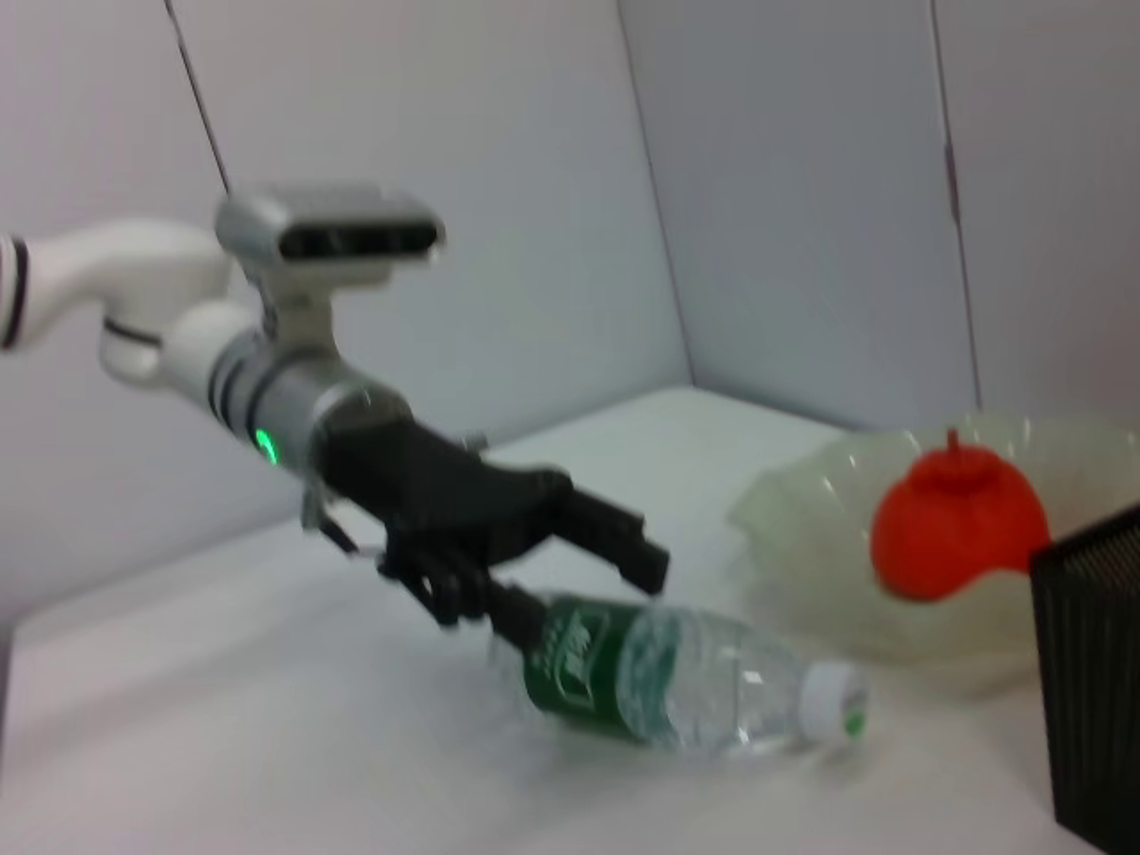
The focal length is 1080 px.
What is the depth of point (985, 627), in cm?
48.3
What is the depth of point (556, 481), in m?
0.443
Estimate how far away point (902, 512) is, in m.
0.551
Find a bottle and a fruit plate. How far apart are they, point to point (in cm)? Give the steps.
Bottle: at (686, 681), depth: about 45.8 cm
Fruit plate: at (806, 515), depth: about 61.6 cm
Offset in the image plane: about 10.1 cm
Depth offset = 61.6 - 45.8 = 15.8 cm
Straight-line distance = sqrt(offset in the image plane^2 + depth offset^2) = sqrt(10.1^2 + 15.8^2) = 18.8 cm
